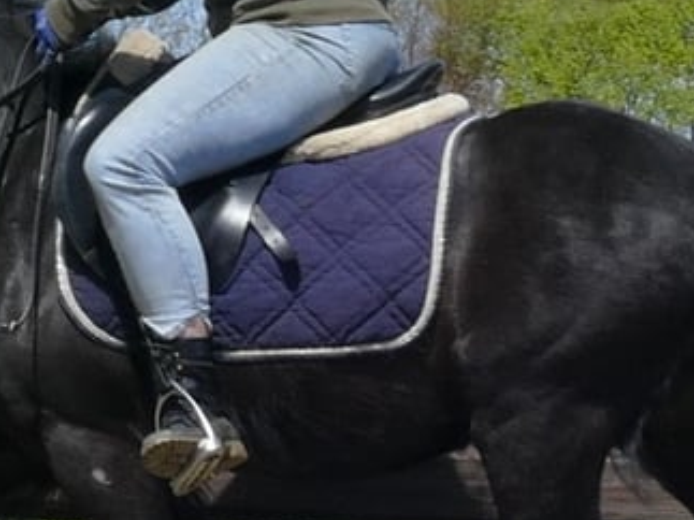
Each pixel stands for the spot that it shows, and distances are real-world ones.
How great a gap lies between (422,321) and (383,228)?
0.26 metres

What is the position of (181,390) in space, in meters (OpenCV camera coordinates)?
(-0.42, 0.33, 5.89)

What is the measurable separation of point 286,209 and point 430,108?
1.58 ft

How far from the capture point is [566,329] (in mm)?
5895

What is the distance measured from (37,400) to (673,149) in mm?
1806

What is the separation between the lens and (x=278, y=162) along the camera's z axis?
20.2 feet

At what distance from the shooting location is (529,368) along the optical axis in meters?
5.90

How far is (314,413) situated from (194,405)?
367 mm

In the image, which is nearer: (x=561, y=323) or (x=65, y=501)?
(x=561, y=323)

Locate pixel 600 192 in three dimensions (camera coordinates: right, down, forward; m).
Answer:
(0.65, -0.17, 6.00)

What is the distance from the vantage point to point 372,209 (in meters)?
6.00

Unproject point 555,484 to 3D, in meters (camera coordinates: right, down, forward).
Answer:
(0.53, 0.57, 5.92)

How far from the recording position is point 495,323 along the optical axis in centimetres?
594

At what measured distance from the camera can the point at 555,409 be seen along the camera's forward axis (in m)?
5.91

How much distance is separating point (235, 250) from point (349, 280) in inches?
12.3

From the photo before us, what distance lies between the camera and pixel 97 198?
5.96m

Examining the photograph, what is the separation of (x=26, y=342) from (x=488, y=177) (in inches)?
50.9

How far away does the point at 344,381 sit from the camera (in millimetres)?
6023

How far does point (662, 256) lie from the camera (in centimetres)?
595
